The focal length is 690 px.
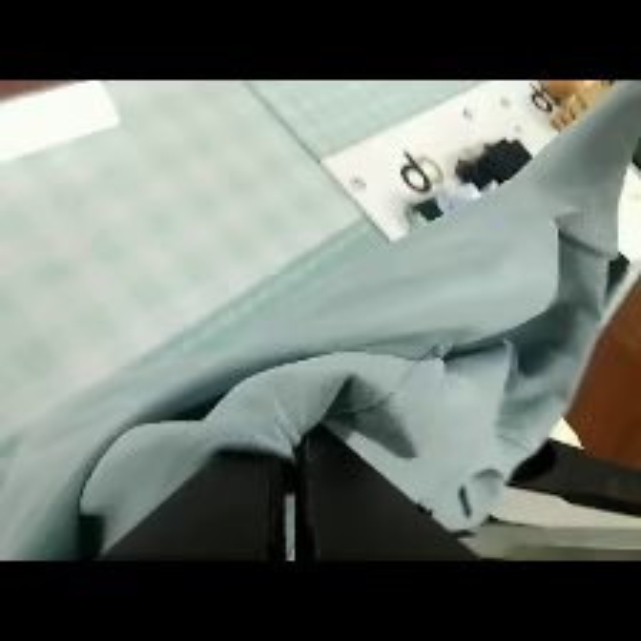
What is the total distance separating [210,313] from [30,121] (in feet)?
1.046

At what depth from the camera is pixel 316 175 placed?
1.038 meters

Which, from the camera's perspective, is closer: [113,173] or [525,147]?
[113,173]

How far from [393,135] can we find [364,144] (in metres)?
0.081

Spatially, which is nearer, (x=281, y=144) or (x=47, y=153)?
(x=47, y=153)

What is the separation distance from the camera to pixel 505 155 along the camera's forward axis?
4.242 ft

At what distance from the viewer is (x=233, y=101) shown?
102.8 centimetres

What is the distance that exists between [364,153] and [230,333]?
0.463 meters

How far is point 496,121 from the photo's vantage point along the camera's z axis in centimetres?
138.7

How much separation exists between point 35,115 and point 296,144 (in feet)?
1.252

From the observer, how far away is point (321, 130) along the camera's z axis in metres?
1.097

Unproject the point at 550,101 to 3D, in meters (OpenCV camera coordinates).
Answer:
(0.571, -0.522, 1.557)

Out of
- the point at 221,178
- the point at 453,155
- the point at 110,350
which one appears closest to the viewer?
the point at 110,350

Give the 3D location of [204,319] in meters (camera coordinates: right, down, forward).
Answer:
(-0.111, -0.015, 0.814)

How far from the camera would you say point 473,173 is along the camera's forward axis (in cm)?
125.5

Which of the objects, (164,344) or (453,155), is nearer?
(164,344)

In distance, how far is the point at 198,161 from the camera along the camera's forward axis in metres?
0.933

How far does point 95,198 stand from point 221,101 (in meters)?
0.295

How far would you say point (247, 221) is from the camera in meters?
0.924

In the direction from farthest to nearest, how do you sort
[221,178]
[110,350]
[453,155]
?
[453,155]
[221,178]
[110,350]

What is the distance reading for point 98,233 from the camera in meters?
0.799

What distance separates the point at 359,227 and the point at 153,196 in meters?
0.320

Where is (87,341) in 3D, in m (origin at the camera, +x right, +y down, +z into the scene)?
(-0.223, 0.011, 0.726)
